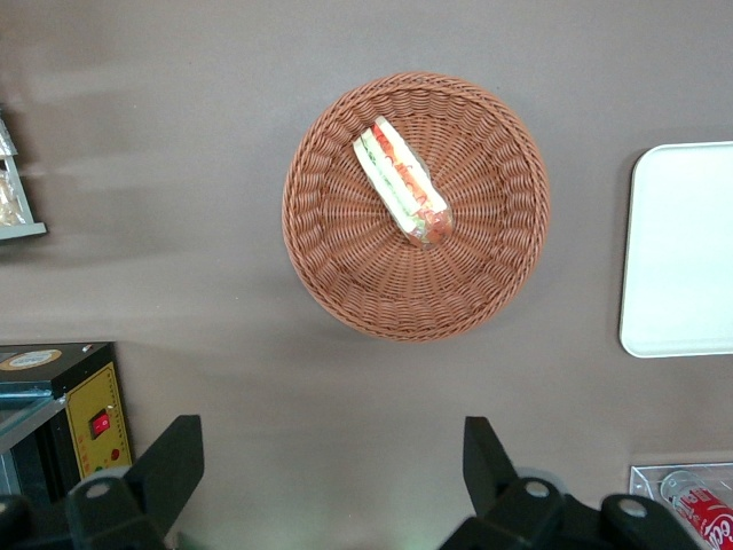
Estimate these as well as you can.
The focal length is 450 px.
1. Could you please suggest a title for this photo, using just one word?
Lunchtime
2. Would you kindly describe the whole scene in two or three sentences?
A round, woven brown basket holding a wrapped sandwich-like item sits on a grey surface, with a white tray with rounded corners partly in view on the right. A black and yellow machine with a red switch is at the lower left, a red drink container in a clear holder is at the lower right, and part of a pale rack with bagged items shows on the left. Black gripper parts reach in from the bottom edge.
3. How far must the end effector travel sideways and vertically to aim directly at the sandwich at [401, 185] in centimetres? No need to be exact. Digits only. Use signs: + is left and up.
[-4, 10]
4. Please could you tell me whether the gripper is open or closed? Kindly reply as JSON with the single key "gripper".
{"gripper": "open"}
